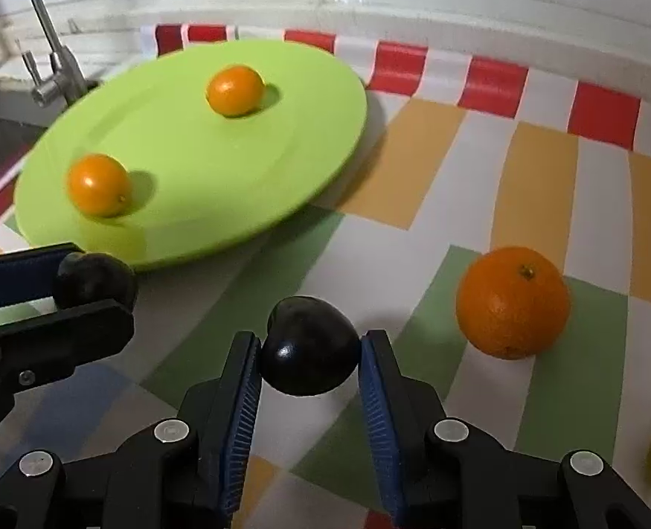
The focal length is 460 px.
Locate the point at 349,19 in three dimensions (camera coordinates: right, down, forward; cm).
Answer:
(1.8, -16.8, 28.4)

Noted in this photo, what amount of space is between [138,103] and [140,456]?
289 mm

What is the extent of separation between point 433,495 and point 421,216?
153 mm

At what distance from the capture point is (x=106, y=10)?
1.236ft

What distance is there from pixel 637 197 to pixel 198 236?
0.221 m

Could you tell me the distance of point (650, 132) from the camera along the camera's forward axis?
0.725ft

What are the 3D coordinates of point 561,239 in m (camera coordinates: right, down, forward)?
(0.108, -0.010, 0.191)

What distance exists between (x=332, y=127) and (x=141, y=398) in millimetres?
162

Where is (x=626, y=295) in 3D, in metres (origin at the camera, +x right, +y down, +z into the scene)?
(0.129, 0.016, 0.167)

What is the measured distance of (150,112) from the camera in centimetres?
29.1

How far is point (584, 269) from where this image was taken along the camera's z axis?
17.8cm

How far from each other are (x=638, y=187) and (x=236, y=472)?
0.775 feet

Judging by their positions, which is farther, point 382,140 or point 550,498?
point 382,140

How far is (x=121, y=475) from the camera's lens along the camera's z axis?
0.219 ft

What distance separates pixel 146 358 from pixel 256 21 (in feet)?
0.869

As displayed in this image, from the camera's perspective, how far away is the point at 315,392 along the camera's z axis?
4.76 inches

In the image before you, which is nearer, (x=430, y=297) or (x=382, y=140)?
(x=430, y=297)

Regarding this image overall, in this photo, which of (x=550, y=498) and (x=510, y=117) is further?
(x=510, y=117)

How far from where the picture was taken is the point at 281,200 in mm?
200

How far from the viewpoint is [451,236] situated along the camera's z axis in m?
0.199

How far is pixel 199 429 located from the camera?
85mm

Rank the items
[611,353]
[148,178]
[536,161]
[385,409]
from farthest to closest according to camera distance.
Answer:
[148,178]
[536,161]
[611,353]
[385,409]

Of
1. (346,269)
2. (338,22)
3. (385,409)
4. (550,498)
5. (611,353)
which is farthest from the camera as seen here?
(338,22)
